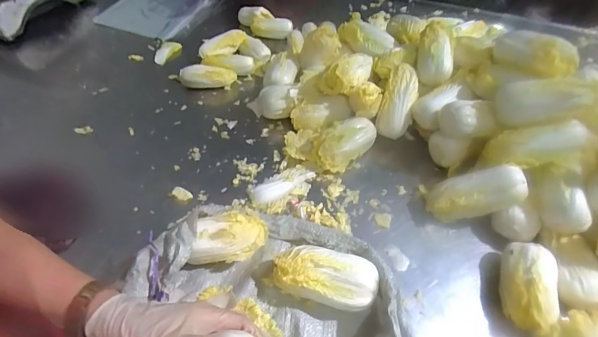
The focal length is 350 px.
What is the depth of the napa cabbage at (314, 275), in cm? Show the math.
Edges: (272, 261), (377, 289)
Physical size: about 15.9 cm
Size in the image = sqrt((377 - 272)^2 + (289 - 261)^2) = 109 px
Depth = focal length * physical size / size in the image = 350 * 15.9 / 109 = 51.1 cm
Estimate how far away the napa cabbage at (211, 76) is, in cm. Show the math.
Edges: (178, 76), (237, 76)
Physical size: about 14.0 cm
Size in the image = 237 - 178 = 59 px
Depth = focal length * physical size / size in the image = 350 * 14.0 / 59 = 83.1 cm
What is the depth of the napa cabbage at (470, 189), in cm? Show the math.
Edges: (425, 205), (526, 180)
Physical size: about 18.3 cm
Size in the image = sqrt((526 - 425)^2 + (205 - 180)^2) = 104 px
Depth = focal length * physical size / size in the image = 350 * 18.3 / 104 = 61.6 cm
